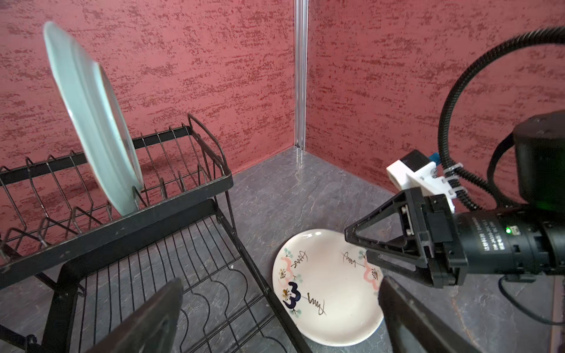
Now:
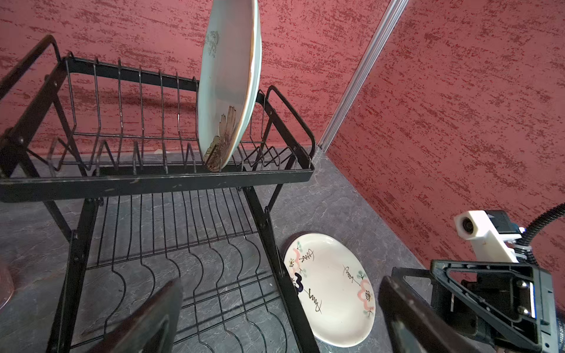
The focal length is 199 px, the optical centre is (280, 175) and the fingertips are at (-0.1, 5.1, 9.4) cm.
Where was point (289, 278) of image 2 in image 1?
[276, 293]
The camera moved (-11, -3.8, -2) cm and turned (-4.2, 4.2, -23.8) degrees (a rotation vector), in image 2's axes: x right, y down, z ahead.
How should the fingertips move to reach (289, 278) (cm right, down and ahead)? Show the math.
In image 1: (276, 293)
Lens distortion: small
Without the rotation = (276, 293) rotated by (4.2, -4.2, 23.8) degrees = (219, 262)
Shift in x = 219 − 289 = -70 px
Pixels from centre = 219 − 280 = -61 px
Depth = (focal length × move right − pixels from centre × move ahead) / shift = (199 × (-11) − (-61) × (-2)) / (-70) = (-2189 − 122) / (-70) = -2311 / (-70) = 33.0 cm
Right of the camera ≈ 1.5 cm
Down from the camera ≈ 16.1 cm
From the fingertips = (right, down, depth) − fingertips = (1.5, 16.1, 33.0) − (-0.1, 5.1, 9.4) = (1.6, 11.0, 23.6) cm
Would closing now pinch that exact spot? no
